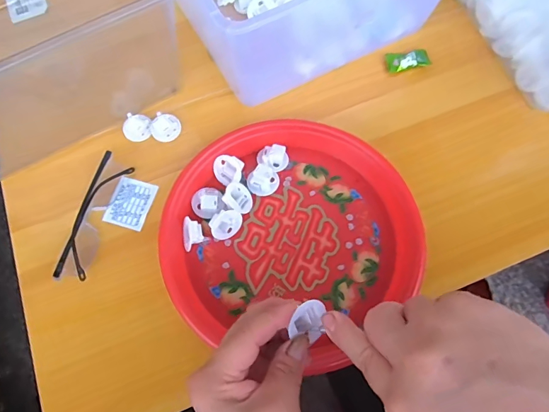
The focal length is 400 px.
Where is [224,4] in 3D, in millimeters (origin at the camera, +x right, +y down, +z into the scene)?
(-63, -253, 500)

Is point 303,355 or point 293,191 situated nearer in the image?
point 303,355

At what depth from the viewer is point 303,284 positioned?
37.9 centimetres

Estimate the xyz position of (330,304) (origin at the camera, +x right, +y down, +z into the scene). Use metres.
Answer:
(0.051, 0.091, 0.374)

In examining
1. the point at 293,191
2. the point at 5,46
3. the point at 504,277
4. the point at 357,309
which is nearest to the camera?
the point at 357,309

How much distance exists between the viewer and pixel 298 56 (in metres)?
0.459

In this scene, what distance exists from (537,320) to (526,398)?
0.855 meters

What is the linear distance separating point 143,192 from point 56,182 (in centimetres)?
10.9

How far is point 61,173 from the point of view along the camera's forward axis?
1.431ft

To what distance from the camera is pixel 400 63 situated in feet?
1.526

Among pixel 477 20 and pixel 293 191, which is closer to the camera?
pixel 293 191

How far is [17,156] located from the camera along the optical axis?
417 mm

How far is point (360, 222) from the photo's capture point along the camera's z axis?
0.402 metres

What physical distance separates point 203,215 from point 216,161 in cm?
5.8

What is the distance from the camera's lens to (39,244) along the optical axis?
15.55 inches

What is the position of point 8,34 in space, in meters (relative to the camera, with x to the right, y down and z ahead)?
(-0.336, -0.216, 0.483)

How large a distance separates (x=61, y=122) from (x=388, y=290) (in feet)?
1.267

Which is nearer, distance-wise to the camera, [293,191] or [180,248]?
[180,248]

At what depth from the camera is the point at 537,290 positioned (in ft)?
2.933

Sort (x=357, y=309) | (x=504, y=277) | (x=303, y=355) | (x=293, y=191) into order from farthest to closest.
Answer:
1. (x=504, y=277)
2. (x=293, y=191)
3. (x=357, y=309)
4. (x=303, y=355)

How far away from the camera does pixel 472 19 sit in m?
0.497

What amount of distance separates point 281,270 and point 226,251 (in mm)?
56

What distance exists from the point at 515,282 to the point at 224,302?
2.563 ft
